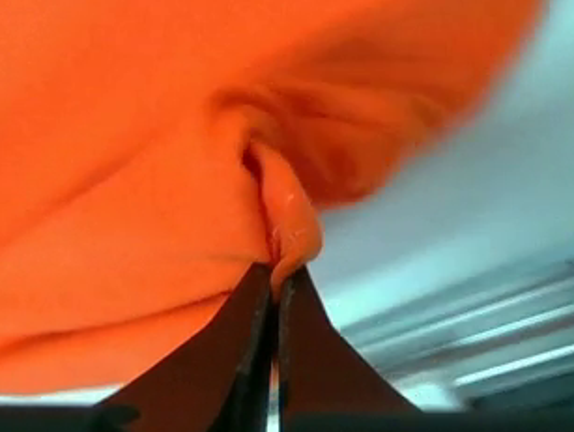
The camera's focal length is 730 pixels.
(1) closer one? the spot at pixel (169,182) / the spot at pixel (502,251)
Solution: the spot at pixel (169,182)
(2) Quick one: depth of the spot at pixel (460,350)?
Solution: roughly 0.269 meters
(3) For the spot at pixel (157,232) and the spot at pixel (414,244), whose distance to the camera is larger?
Solution: the spot at pixel (414,244)
(4) What's the z-distance of the spot at pixel (219,393) from the camera?
Solution: roughly 0.084 meters
(5) How far does the spot at pixel (395,328) lie from the point of view of this shot?
Solution: roughly 0.269 meters
(6) how far is the spot at pixel (502,251) from the spot at pixel (460,350) in real life
Solution: roughly 0.048 meters
